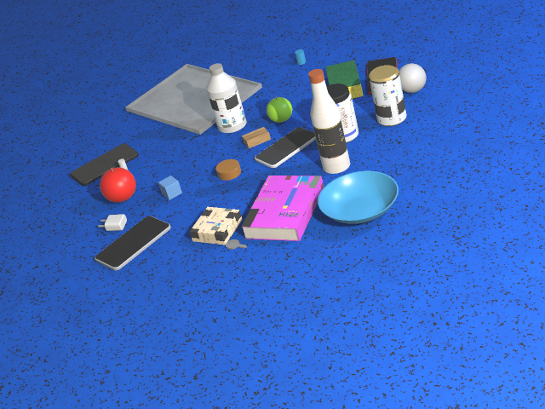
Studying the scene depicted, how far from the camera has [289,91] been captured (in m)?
2.631

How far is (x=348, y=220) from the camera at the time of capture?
2108 mm

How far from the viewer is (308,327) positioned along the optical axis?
194.3 centimetres

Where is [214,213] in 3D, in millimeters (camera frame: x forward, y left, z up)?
(2242, 120, -18)

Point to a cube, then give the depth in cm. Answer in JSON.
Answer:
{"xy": [169, 187], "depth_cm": 235.5}

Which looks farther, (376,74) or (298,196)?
(376,74)

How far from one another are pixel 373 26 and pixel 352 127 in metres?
0.521

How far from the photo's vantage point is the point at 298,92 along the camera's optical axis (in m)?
2.618

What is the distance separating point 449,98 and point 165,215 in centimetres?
69.0

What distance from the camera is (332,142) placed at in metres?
2.265

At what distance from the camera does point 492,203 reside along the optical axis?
83.17 inches

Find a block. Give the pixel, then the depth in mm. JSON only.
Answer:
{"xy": [256, 137], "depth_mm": 2460}

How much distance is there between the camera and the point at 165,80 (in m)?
2.798

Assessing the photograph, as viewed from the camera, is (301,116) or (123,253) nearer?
(123,253)

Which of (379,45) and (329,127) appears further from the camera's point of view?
(379,45)

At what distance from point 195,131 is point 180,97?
0.611 feet

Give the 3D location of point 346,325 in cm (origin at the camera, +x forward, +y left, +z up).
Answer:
(192.6, -13.0, -21.5)

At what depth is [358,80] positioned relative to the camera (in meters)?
2.522

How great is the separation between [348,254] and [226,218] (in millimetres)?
284
